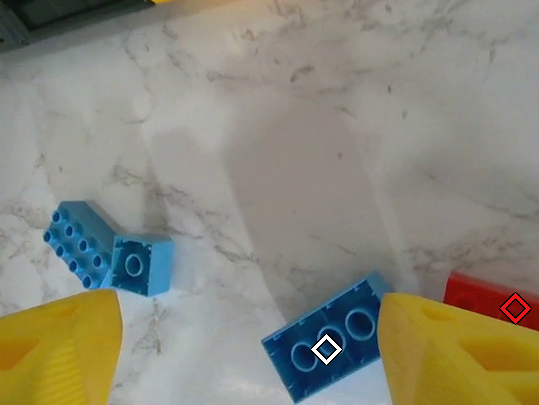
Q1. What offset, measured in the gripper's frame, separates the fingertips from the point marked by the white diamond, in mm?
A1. 34 mm right / 90 mm down / 66 mm forward

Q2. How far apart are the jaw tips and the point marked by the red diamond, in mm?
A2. about 125 mm

